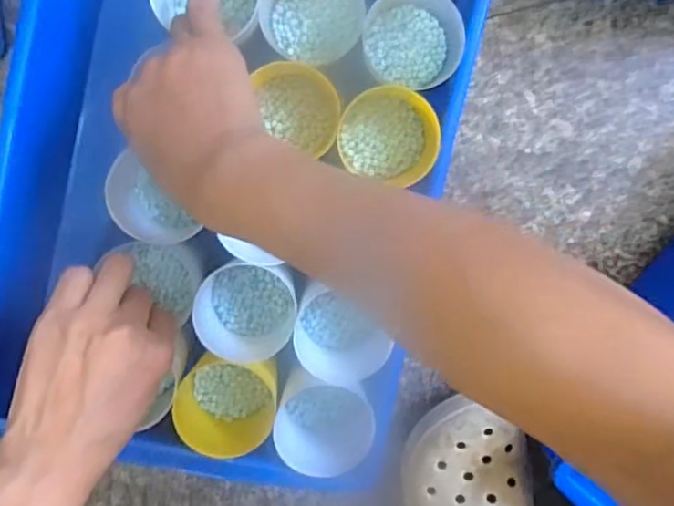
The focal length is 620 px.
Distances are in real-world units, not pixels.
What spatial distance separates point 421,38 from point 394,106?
50 mm

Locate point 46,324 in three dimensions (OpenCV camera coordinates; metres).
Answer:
(-0.152, 0.036, 0.343)

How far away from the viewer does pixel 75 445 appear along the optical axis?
334 millimetres

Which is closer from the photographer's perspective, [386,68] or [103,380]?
[103,380]

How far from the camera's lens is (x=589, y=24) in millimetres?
475

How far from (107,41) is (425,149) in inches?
10.23

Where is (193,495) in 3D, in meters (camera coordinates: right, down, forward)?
(-0.114, 0.194, 0.531)

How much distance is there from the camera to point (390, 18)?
0.399 metres

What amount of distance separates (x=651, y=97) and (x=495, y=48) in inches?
5.42

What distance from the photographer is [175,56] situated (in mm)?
319

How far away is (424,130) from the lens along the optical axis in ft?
1.346

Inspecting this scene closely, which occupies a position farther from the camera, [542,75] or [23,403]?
[542,75]

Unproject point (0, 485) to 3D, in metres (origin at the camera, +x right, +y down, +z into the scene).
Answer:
(-0.159, 0.109, 0.318)

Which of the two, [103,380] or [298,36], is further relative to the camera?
[298,36]

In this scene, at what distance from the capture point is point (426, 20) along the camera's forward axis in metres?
0.401

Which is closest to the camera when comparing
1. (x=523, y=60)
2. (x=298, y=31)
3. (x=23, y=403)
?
(x=23, y=403)

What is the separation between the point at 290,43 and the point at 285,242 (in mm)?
196

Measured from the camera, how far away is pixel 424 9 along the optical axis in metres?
0.399

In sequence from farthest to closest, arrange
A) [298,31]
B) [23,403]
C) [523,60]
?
1. [523,60]
2. [298,31]
3. [23,403]

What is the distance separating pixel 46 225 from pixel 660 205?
47.9 cm

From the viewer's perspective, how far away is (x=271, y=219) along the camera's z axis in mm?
268

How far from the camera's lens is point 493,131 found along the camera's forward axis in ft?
1.607

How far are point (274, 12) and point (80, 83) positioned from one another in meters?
0.157
